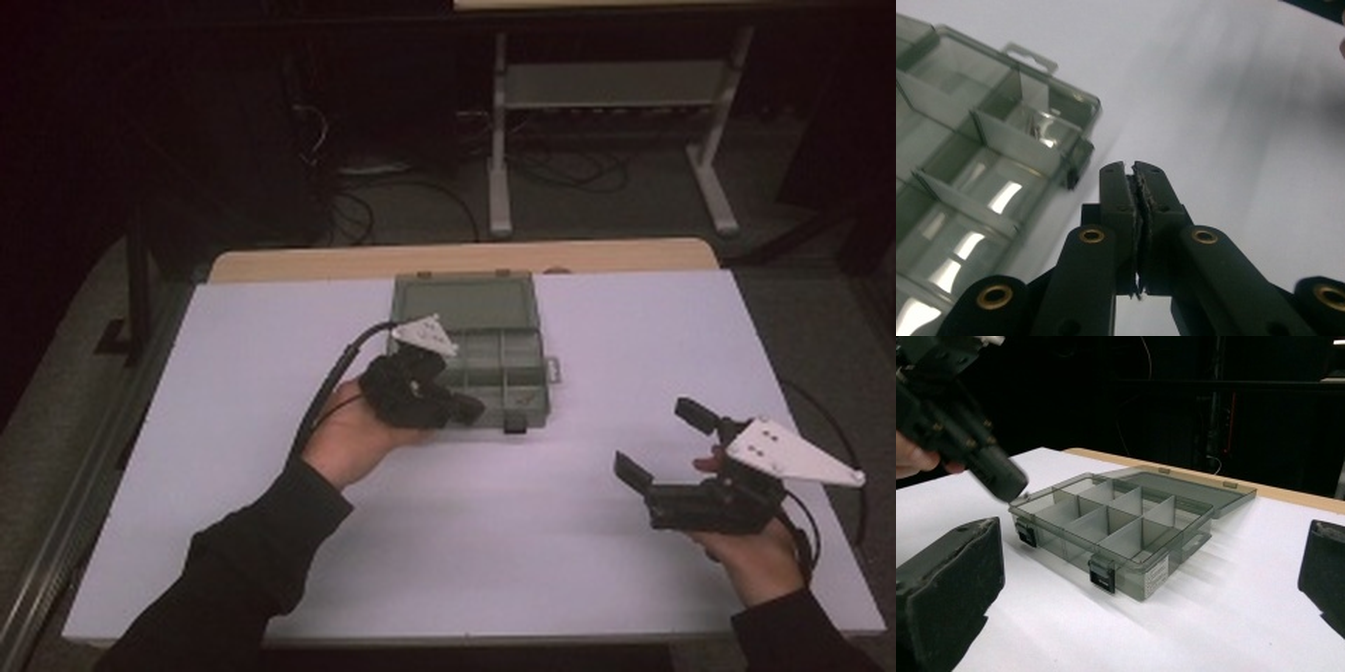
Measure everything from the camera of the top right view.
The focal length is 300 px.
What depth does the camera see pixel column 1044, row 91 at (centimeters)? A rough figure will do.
21 cm from the camera.

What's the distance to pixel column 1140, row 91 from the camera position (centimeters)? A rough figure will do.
It's roughly 27 cm from the lens.

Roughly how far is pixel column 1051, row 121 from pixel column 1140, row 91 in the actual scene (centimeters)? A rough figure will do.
Estimated: 9 cm.

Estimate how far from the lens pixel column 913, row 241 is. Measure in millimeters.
Close to 173 mm.

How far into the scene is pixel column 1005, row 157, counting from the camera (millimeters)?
The camera is 211 mm from pixel column 1005, row 157.

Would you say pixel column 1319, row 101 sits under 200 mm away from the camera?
No.

